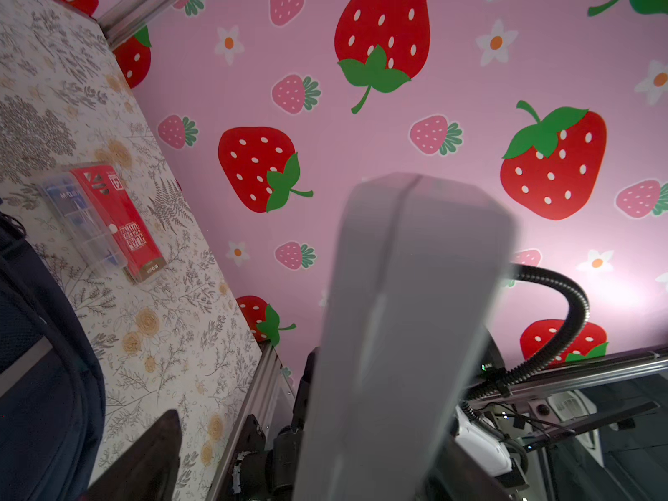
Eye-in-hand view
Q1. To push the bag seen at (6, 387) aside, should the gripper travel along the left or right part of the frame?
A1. left

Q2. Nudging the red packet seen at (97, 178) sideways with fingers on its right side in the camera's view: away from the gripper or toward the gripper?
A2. away from the gripper

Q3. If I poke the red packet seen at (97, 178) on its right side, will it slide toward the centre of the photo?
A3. no

